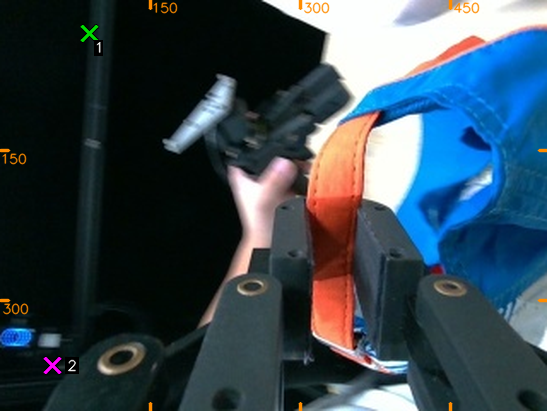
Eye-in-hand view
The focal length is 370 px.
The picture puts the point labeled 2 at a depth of 124 centimeters.
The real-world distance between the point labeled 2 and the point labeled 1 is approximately 102 centimeters.
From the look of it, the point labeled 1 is 104 centimeters from the camera.
